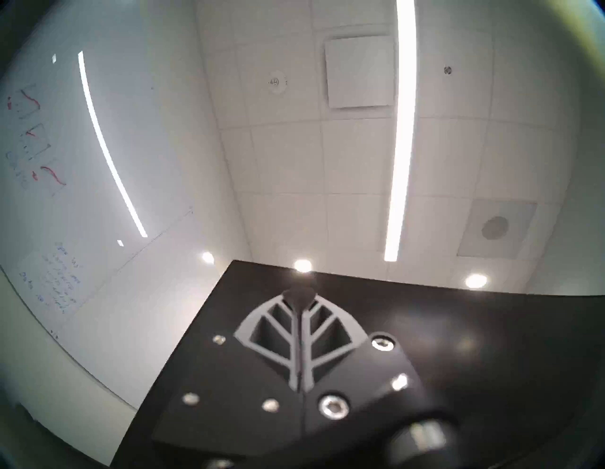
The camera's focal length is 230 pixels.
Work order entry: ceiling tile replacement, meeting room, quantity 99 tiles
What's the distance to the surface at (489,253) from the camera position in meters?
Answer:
About 1.91m.
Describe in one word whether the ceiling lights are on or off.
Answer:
On
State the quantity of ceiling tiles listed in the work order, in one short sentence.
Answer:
The work order lists 99 tiles.
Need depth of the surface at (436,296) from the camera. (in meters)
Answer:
About 0.18m.
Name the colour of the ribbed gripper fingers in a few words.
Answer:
Light grey
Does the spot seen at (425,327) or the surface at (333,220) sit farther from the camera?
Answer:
The surface at (333,220).
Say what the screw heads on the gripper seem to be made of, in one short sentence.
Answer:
The screw heads seem to be made of shiny metal.
